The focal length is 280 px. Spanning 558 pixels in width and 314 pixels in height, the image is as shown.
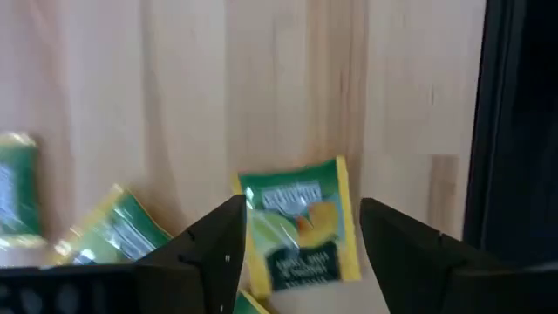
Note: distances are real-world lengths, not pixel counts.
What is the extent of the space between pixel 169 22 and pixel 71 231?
0.461 feet

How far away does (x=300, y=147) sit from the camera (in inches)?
6.68

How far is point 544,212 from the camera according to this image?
0.586 feet

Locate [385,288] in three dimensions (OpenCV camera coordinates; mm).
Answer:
(32, 39, 85)

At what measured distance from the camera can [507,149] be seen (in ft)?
0.563

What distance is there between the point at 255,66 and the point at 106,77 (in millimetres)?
86

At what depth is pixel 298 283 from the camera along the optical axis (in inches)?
7.15

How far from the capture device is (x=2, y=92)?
0.161 metres

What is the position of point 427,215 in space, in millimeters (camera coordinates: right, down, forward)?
(92, 35, 177)

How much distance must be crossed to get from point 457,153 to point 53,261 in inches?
10.25

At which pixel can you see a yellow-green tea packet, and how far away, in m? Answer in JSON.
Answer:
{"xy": [298, 230], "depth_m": 0.175}

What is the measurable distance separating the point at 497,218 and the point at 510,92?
0.259ft

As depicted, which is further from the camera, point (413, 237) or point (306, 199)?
point (306, 199)

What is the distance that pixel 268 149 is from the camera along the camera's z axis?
17.0cm

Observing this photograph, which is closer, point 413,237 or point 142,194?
point 413,237

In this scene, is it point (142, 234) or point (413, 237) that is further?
point (142, 234)

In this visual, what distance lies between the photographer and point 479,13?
0.524ft

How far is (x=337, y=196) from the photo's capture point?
0.568ft
